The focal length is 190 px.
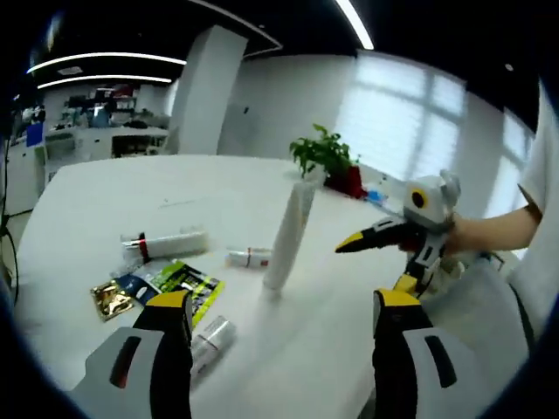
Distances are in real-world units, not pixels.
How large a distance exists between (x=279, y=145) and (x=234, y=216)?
2.697m

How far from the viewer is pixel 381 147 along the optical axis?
209.9cm

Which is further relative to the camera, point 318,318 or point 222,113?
point 222,113

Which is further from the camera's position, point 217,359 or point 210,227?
point 210,227

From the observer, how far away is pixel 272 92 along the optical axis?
2.831 m

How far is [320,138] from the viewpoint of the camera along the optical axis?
255.8 centimetres

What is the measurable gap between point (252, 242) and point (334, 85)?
9.134 ft

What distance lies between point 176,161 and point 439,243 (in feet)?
3.311

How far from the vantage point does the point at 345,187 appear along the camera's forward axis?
1105 mm

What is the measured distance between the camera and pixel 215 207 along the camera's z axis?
496 millimetres

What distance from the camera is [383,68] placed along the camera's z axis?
178.3 centimetres

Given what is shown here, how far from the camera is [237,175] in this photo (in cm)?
82.8

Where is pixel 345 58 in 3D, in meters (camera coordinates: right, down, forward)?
(0.956, -2.309, 2.031)

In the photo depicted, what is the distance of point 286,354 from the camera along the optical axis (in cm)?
18.3

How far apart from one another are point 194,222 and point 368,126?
2477mm

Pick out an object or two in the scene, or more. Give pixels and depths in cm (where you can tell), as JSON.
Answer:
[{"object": "red band", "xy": [142, 245]}, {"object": "red pot", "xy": [348, 182], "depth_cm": 109.2}, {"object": "white table", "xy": [217, 188], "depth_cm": 63.3}, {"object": "tall white tube", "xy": [288, 236], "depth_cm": 21.7}]

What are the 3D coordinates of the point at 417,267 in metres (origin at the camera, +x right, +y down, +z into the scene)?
(0.163, 0.072, 0.175)

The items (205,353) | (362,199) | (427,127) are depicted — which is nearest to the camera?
(205,353)
